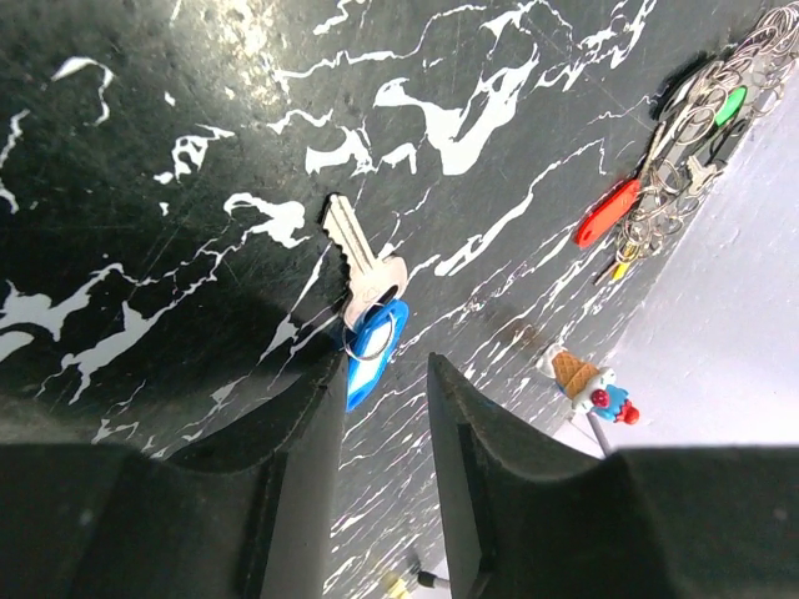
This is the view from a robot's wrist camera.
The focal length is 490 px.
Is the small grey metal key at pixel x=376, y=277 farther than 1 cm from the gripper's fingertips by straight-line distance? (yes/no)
yes

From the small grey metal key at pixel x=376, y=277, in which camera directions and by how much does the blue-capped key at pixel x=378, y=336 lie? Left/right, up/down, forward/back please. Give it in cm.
right 0.0; down 1.7; forward 1.4

